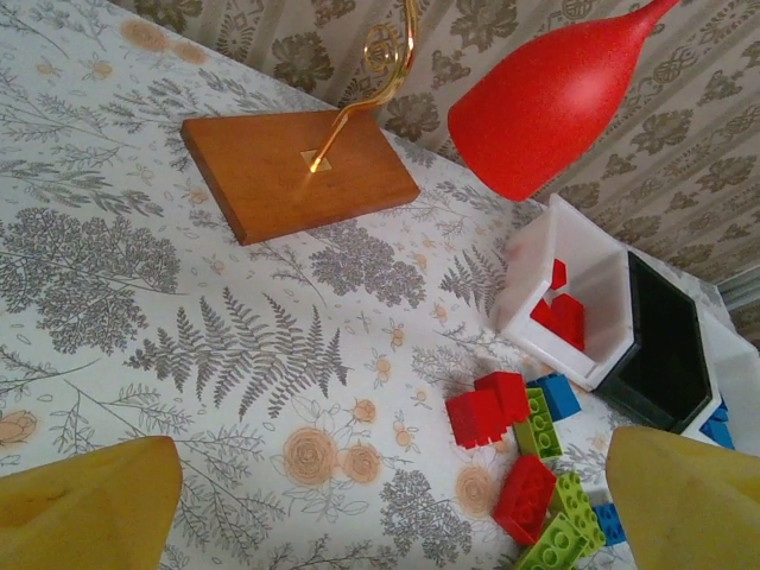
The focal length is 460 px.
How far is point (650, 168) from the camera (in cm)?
62.1
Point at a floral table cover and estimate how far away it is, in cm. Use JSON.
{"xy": [297, 361], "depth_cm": 35.7}
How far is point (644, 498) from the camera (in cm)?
8.2
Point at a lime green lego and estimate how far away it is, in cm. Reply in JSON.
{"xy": [537, 436], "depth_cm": 41.7}
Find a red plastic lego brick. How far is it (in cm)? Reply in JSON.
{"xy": [520, 510], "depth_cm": 37.0}
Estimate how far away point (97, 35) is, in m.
0.41
